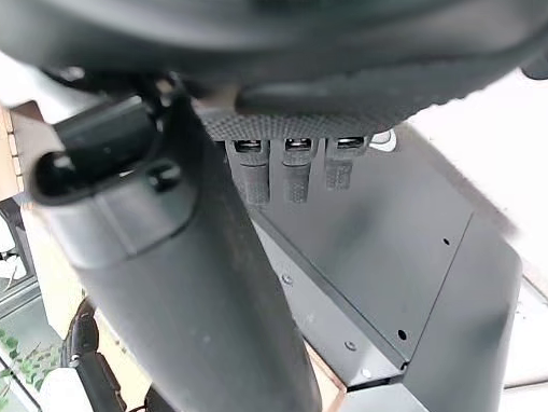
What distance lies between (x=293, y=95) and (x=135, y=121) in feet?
0.10

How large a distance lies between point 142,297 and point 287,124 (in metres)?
0.05

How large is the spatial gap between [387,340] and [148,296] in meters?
0.36

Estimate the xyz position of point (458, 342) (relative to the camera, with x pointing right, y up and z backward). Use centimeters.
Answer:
(23.4, -17.4, -41.2)

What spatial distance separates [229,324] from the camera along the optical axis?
0.07 meters

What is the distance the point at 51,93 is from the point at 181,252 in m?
0.04

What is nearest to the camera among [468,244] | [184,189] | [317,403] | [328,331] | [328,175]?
[184,189]

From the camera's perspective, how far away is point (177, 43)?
50 millimetres

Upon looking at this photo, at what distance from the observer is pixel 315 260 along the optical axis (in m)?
0.38

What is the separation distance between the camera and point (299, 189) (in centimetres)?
19.2

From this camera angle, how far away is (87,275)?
0.06m

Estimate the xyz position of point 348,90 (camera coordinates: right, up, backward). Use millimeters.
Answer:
(14, 21, -64)

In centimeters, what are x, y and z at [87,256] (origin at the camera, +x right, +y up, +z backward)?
(-3.3, -0.9, -5.5)

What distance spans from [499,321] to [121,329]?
22.03 inches

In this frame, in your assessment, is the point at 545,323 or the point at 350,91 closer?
the point at 350,91

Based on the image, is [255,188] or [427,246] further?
[427,246]

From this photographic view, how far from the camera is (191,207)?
58mm

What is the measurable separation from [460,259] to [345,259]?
0.23m

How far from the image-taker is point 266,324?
0.08 meters

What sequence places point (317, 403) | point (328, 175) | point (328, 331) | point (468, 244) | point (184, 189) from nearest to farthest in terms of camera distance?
point (184, 189) → point (317, 403) → point (328, 175) → point (328, 331) → point (468, 244)

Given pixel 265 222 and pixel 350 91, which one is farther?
pixel 265 222

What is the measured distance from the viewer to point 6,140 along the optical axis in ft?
1.84

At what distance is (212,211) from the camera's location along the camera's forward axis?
2.46 inches
